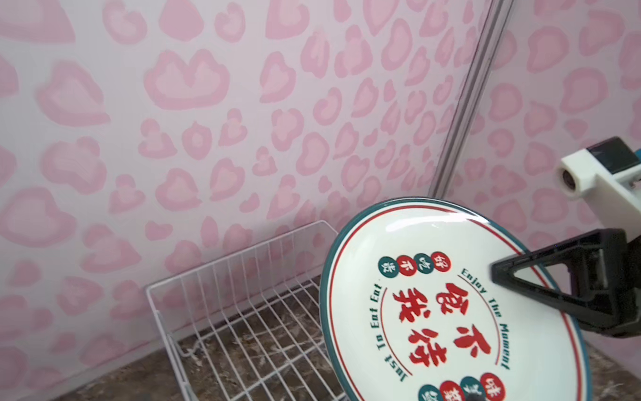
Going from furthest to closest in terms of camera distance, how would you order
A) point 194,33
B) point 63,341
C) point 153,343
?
1. point 153,343
2. point 63,341
3. point 194,33

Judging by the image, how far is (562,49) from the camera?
2.025 ft

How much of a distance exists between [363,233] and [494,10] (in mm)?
629

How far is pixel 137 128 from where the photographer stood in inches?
15.02

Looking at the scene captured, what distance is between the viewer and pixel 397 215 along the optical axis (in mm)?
284

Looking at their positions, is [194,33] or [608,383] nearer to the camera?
[194,33]

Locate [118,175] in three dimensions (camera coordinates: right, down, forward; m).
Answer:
(-0.251, -0.028, 0.387)

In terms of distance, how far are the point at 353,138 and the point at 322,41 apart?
6.87 inches

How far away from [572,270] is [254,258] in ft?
1.490

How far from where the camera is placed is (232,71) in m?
0.426

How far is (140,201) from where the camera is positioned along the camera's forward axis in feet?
1.365

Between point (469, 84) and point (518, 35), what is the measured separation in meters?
0.112

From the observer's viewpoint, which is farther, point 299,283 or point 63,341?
point 299,283

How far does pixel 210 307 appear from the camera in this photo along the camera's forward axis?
1.829ft

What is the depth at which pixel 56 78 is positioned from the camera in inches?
12.58

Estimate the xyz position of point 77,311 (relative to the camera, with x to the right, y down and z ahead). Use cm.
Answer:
(-34.0, 14.5, 41.8)

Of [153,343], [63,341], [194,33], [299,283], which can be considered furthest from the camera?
[299,283]

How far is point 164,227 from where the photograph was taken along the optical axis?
0.450m

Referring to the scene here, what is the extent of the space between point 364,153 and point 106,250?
46.7cm

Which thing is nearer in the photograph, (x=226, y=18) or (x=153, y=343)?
(x=226, y=18)

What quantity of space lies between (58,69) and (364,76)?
42.3 centimetres

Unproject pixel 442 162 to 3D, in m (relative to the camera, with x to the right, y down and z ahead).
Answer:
(0.303, -0.086, 0.825)

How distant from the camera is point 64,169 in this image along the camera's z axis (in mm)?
350
